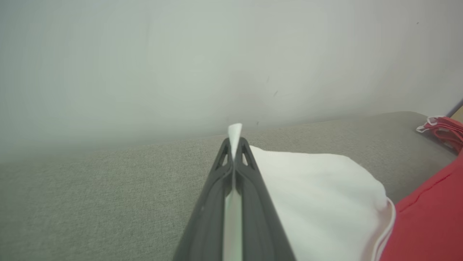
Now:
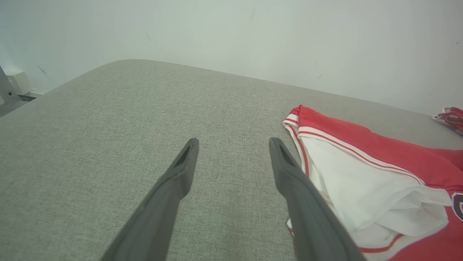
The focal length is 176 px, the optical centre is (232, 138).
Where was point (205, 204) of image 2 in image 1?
out of view
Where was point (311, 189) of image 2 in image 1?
on the gripper
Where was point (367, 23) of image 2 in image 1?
[322, 30]
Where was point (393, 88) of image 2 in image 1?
[348, 100]
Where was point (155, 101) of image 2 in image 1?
out of view
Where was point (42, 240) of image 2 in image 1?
out of view
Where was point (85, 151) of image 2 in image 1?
out of view
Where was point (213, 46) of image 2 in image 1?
[93, 94]
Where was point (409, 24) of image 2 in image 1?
[367, 27]
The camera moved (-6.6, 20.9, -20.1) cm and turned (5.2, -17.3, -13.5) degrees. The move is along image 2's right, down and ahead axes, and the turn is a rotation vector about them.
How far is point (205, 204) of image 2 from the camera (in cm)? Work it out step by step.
In image 1: out of view, so can't triangulate
Estimated depth ≈ 16.9 cm
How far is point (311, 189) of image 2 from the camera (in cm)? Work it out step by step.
In image 1: it moves with the camera, so can't triangulate
Estimated depth ≈ 7.2 cm
